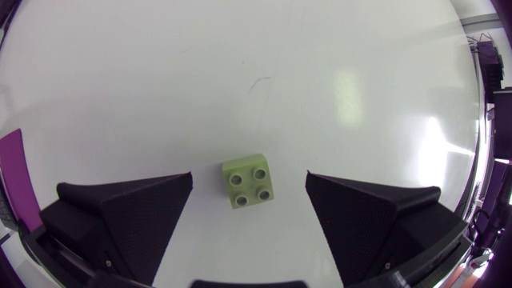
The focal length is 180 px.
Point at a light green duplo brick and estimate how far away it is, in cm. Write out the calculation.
Pixel: (246, 173)
Opposite edges: (226, 186), (270, 175)
Span in pixels = sqrt((270 - 226)**2 + (186 - 175)**2) = 45 px
Actual span ~ 3.1 cm
Depth = focal length * actual span / span in pixels = 180 * 3.1 / 45 = 12.4 cm
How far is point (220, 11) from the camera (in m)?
0.125
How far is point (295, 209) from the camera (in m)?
0.148
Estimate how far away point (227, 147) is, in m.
0.135
